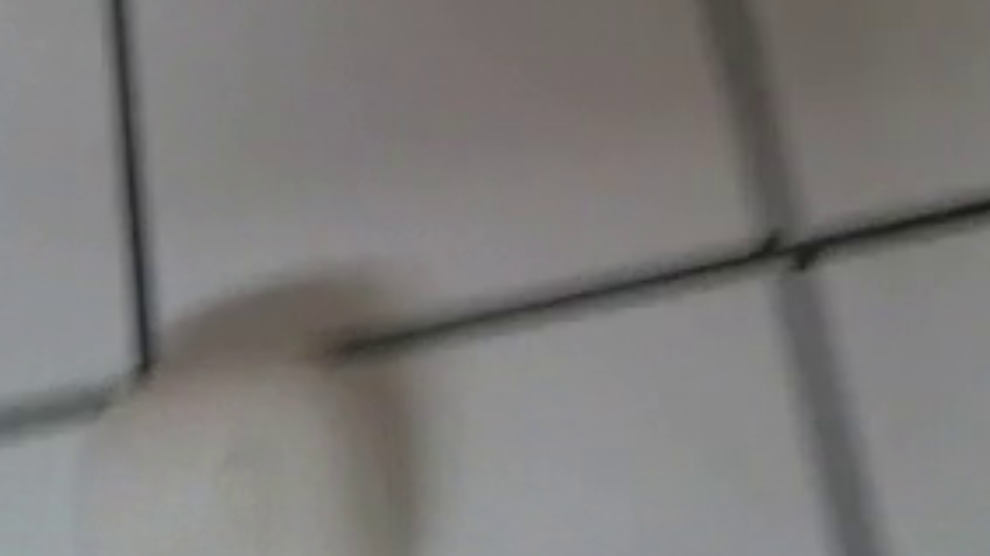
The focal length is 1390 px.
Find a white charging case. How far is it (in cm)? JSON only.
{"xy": [243, 526], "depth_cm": 19.5}
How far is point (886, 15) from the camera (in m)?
0.20
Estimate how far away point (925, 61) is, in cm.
19.9
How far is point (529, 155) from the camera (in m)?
0.21
